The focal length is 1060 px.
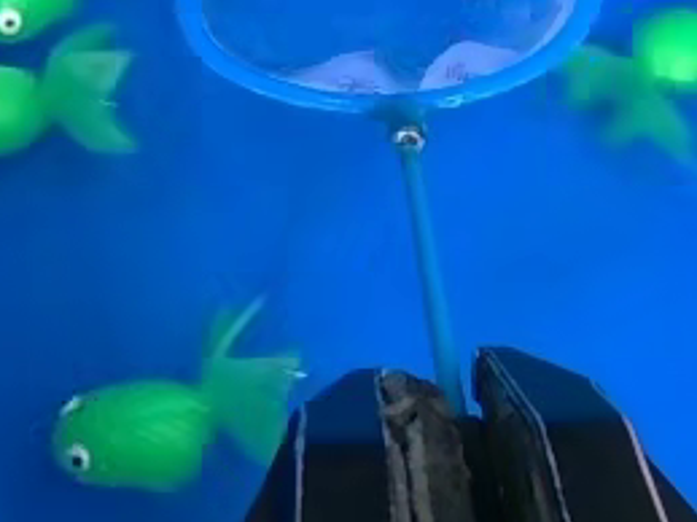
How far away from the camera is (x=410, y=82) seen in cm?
17.6

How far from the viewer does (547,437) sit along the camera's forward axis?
7.2cm

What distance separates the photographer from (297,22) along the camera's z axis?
18.1cm

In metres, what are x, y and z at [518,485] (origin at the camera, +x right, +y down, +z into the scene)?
(0.011, 0.015, 0.070)

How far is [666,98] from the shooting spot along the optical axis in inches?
8.90

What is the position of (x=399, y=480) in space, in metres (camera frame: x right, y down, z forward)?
(0.003, 0.015, 0.071)

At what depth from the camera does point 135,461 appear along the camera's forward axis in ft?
0.533

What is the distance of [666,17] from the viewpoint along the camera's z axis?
0.225 m

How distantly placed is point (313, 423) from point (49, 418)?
10.7 cm

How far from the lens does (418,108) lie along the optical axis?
173 mm

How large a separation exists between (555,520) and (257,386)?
11.7 centimetres

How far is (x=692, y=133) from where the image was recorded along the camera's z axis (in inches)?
8.86

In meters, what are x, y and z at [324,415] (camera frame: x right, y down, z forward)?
(-0.002, 0.012, 0.078)

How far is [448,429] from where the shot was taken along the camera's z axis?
7.8 centimetres
